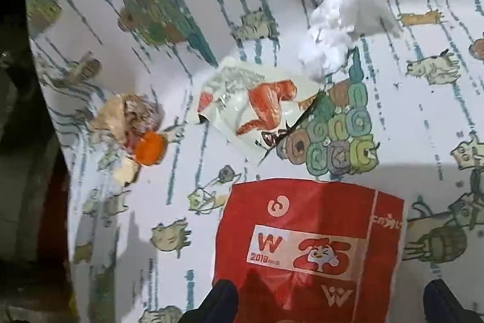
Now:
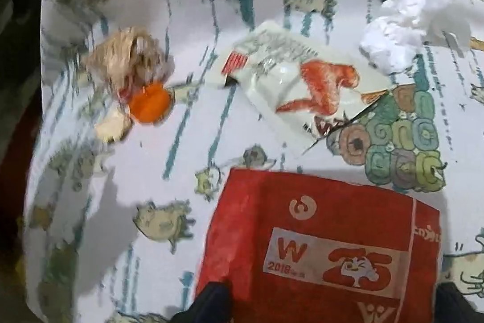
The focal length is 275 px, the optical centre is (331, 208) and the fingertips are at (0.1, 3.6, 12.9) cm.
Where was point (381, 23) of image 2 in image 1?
[313, 32]
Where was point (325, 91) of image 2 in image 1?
[269, 108]
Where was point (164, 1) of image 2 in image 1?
[141, 63]
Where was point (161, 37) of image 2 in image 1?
[148, 92]
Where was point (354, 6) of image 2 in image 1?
[294, 22]
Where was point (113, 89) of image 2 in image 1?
[119, 143]
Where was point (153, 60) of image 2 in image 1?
[145, 114]
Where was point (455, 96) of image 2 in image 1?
[389, 78]
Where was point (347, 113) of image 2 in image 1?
[288, 123]
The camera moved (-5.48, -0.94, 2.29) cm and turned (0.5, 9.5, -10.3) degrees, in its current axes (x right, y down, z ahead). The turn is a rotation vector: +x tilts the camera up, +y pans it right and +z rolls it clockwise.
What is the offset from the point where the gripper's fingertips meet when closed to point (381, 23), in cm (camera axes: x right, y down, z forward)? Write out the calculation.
Same point in image 1: (313, 32)
Lens distortion: too large to triangulate
Estimated depth ≈ 16.1 cm
Right of the camera ≈ 3.5 cm
Down from the camera ≈ -13.2 cm
Offset = (right, down, depth) - fingertips = (3.5, -13.2, 16.1) - (0.1, 3.6, 12.9) = (3.4, -16.8, 3.2) cm
Would closing now pinch that exact spot? no
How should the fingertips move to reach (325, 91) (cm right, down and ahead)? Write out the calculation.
Same point in image 1: (269, 108)
Lens distortion: small
Without the rotation = (269, 108) rotated by (-0.5, -9.5, 10.3) degrees = (239, 92)
Disparity in x = 239 - 325 = -86 px
Pixels from centre = 239 - 331 = -92 px
Depth = (focal length * move right - pixels from centre * move ahead) / disparity = (275 * (-5.48) - (-92) * 2.29) / (-86) = (-1507 - (-210.68)) / (-86) = -1296.32 / (-86) = 15.1 cm
Right of the camera ≈ -0.4 cm
Down from the camera ≈ -6.9 cm
Offset = (right, down, depth) - fingertips = (-0.4, -6.9, 15.1) - (0.1, 3.6, 12.9) = (-0.5, -10.5, 2.2) cm
Would closing now pinch that exact spot? no
